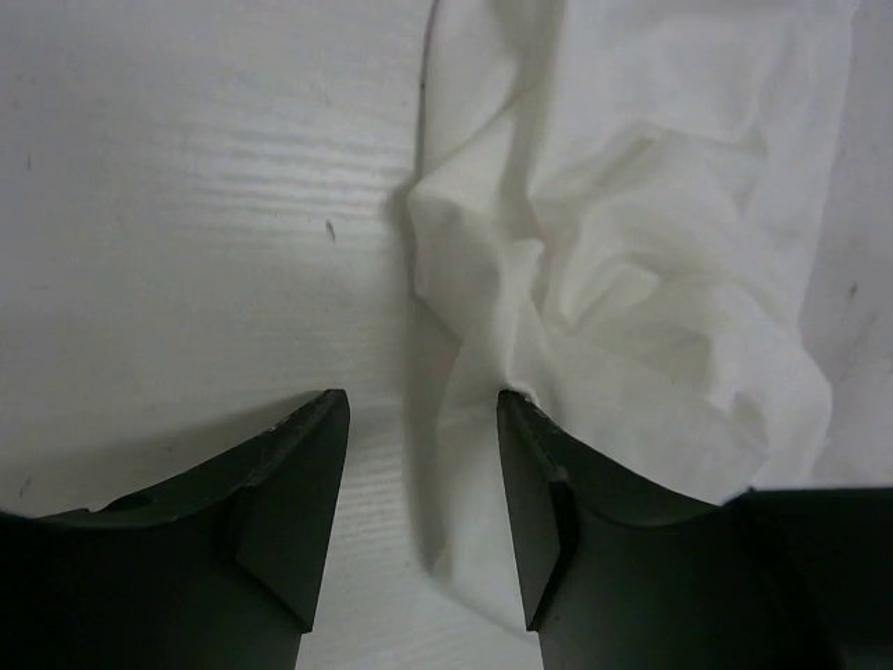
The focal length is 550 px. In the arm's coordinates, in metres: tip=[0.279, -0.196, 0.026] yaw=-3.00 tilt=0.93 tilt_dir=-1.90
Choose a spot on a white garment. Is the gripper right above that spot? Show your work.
White garment: at (618, 198)
Spot straight below the gripper: (393, 395)
Offset right in the image ≈ 0.067 m
Offset up in the image ≈ 0.059 m
Image right, in the arm's axes = (cos(yaw), sin(yaw)) = (cos(-3.00), sin(-3.00)) = (-0.990, -0.141)
Image up, in the arm's axes = (-sin(yaw), cos(yaw)) = (0.141, -0.990)
Move = offset right * image right + offset up * image up = 0.067 * (-0.990, -0.141) + 0.059 * (0.141, -0.990) = (-0.058, -0.068) m
Target = tip + move = (0.279, -0.196) + (-0.058, -0.068) = (0.221, -0.264) m
Length of the move = sqrt((-0.058)^2 + (-0.068)^2) = 0.089 m
Lined up (within 0.02 m)? 0.089 >= 0.02, so no
